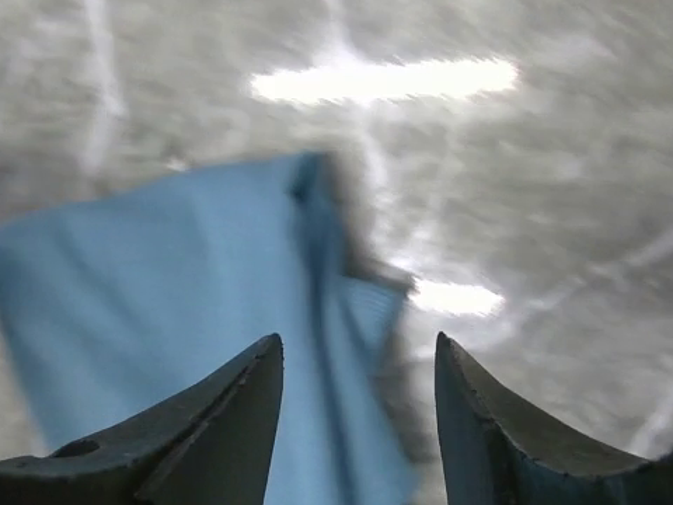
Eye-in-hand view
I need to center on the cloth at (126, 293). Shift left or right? The cloth at (126, 293)? left.
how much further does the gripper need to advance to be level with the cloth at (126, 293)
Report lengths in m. Around 0.064 meters forward.
